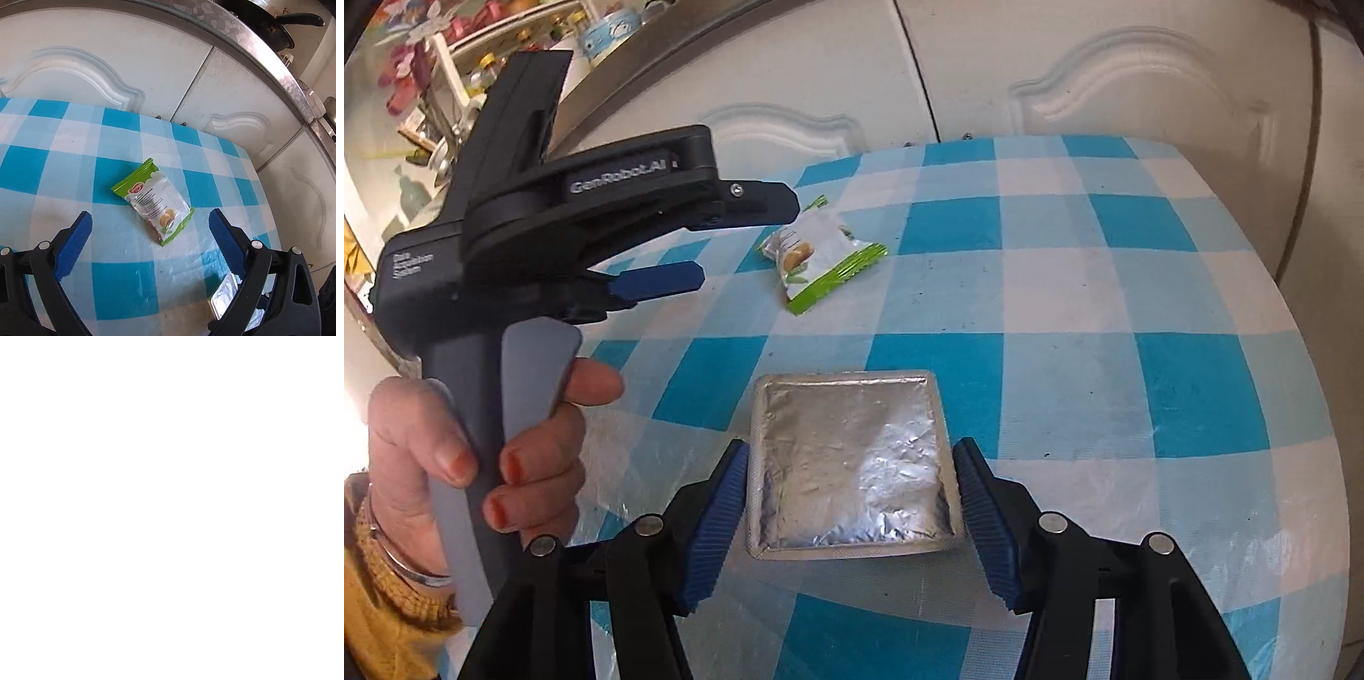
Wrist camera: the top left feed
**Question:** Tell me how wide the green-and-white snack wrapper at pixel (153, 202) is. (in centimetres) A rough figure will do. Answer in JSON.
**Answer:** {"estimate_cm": 4}

